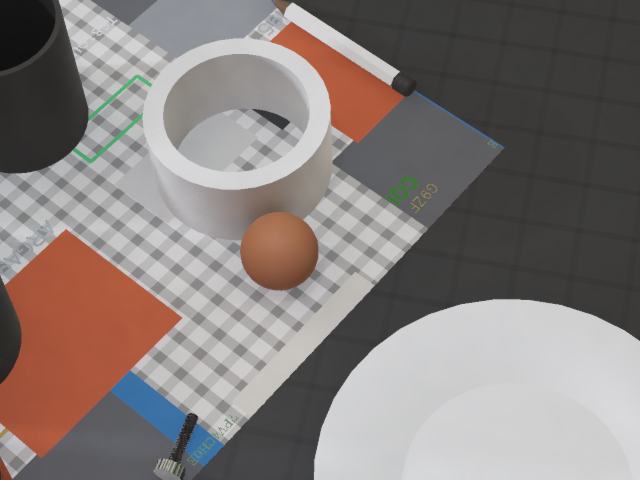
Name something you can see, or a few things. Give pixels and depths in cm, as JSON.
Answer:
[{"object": "pencil", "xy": [347, 48], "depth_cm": 82.6}, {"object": "bolt", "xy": [174, 460], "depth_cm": 69.7}]

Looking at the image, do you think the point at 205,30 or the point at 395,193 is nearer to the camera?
the point at 395,193

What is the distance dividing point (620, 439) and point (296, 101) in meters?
0.246

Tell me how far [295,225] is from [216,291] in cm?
5.9

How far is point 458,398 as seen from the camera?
0.716 meters

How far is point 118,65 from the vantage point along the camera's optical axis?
0.837 metres

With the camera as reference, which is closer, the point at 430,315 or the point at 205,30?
the point at 430,315

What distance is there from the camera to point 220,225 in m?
0.762

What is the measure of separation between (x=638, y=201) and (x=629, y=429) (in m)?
0.136

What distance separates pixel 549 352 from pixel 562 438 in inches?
1.72

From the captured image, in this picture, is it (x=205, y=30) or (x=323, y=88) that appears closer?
(x=323, y=88)

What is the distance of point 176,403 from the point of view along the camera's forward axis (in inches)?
28.48

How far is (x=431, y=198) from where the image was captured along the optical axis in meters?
0.782

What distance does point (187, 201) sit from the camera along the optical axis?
75.4 centimetres

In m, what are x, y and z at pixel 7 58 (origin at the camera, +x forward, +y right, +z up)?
(0.822, -0.175, 0.102)

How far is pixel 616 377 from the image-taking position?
71.2 centimetres

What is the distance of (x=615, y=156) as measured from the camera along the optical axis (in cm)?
79.3

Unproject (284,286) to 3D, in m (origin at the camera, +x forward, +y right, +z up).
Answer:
(0.735, -0.018, -0.023)
